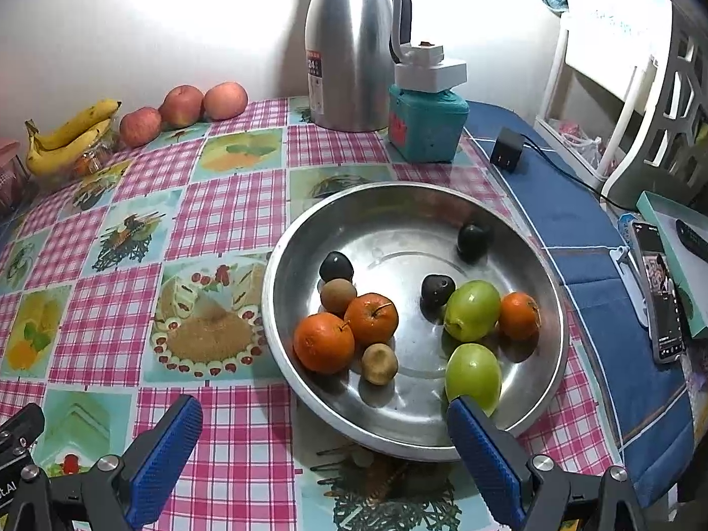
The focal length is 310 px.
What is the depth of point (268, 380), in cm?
21.2
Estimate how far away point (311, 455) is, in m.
0.18
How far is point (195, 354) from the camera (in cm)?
22.3
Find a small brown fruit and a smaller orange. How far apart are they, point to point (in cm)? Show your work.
Small brown fruit: pixel (379, 361), depth: about 19.2 cm
Smaller orange: pixel (520, 318), depth: about 19.4 cm
Gap across the image: about 11.2 cm
Depth gap = 19.4 - 19.2 = 0.2 cm
Straight-line distance = sqrt(gap across the image^2 + depth gap^2) = sqrt(11.2^2 + 0.2^2) = 11.2 cm
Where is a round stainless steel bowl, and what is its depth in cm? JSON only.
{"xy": [395, 231], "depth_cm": 27.5}
